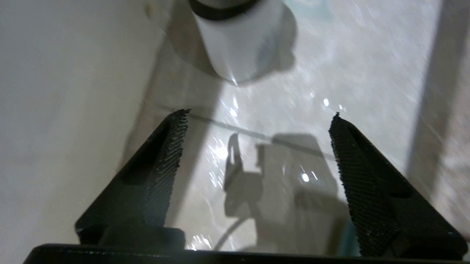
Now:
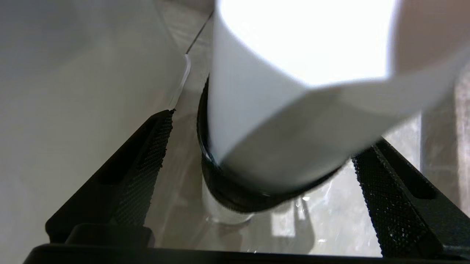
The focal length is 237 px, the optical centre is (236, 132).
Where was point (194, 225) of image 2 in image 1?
[208, 89]
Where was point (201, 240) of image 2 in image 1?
[216, 100]
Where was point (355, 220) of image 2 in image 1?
[355, 69]
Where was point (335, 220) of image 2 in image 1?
[335, 72]
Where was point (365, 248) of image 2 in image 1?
[363, 92]
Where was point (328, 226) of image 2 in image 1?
[328, 77]
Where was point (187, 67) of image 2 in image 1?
out of view
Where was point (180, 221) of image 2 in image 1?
[196, 87]
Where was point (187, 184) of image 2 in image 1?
[197, 57]
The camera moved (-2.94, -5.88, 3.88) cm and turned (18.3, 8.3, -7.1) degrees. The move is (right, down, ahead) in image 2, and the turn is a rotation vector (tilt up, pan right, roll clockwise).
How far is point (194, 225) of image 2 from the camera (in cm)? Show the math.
In image 1: (208, 89)
Lens distortion: small
Corrected for the turn = (208, 89) rotated by (-18.3, -8.3, 7.1) degrees = (173, 160)
Shift in y = 160 − 225 = -65 px
Pixels from centre = 160 − 132 = 28 px
Depth = (focal length × move down − pixels from centre × move ahead) / shift = (237 × (-5.88) − 28 × 3.88) / (-65) = (-1393.56 − 108.64) / (-65) = -1502.2 / (-65) = 23.1 cm
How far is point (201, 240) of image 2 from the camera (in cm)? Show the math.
In image 1: (216, 100)
Lens distortion: small
Corrected for the turn = (216, 100) rotated by (-18.3, -8.3, 7.1) degrees = (180, 172)
Shift in y = 172 − 240 = -68 px
Pixels from centre = 172 − 132 = 40 px
Depth = (focal length × move down − pixels from centre × move ahead) / shift = (237 × (-5.88) − 40 × 3.88) / (-68) = (-1393.56 − 155.2) / (-68) = -1548.76 / (-68) = 22.8 cm
